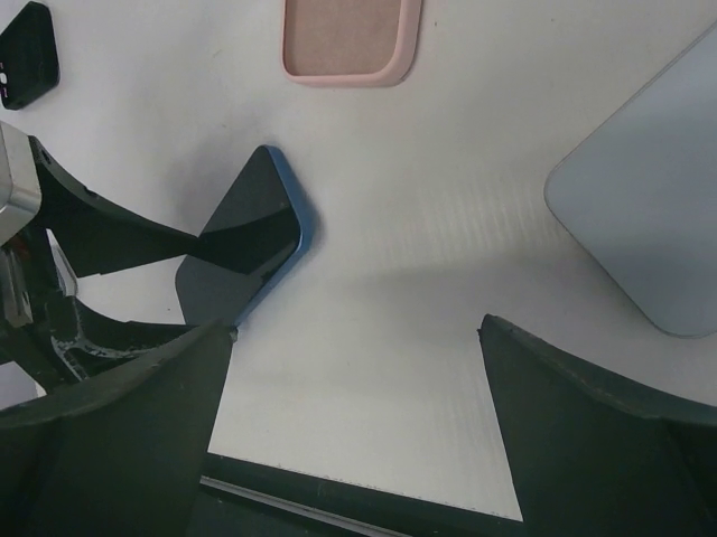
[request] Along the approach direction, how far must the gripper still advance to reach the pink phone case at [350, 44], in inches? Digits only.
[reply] 5
